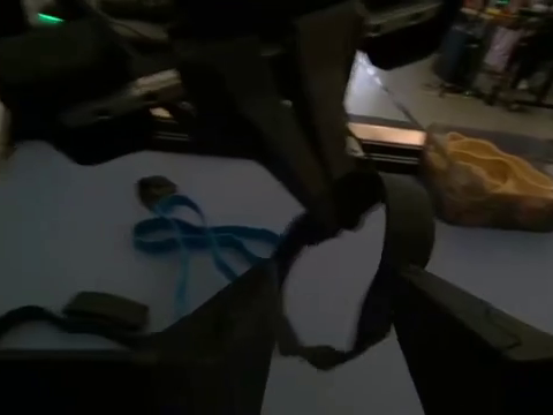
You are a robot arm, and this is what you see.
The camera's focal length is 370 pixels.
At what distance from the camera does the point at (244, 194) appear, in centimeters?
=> 45.5 cm.
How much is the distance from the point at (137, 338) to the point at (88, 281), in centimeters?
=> 7.9 cm.
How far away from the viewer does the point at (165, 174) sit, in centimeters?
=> 46.8 cm.
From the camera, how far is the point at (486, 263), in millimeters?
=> 407 mm.
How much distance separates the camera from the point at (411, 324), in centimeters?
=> 8.8 cm.
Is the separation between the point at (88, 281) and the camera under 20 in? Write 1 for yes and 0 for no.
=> 1
